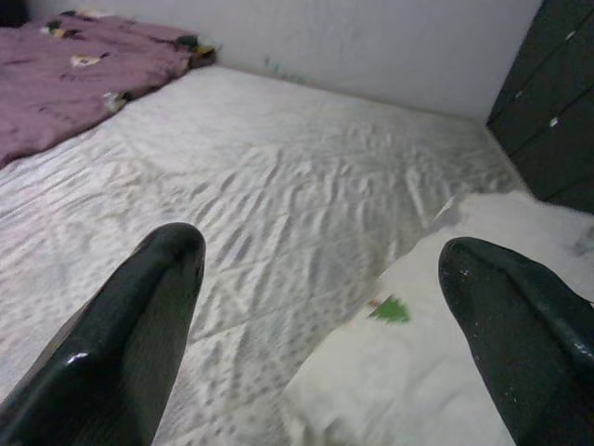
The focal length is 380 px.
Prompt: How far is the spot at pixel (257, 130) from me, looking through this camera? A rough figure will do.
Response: 100 cm

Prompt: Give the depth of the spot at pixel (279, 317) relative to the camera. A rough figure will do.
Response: 52 cm

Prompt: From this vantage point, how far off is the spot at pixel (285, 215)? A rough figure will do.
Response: 71 cm

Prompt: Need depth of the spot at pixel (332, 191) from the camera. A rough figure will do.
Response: 81 cm

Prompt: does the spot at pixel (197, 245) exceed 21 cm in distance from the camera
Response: No

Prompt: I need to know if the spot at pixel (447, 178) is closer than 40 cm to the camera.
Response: No

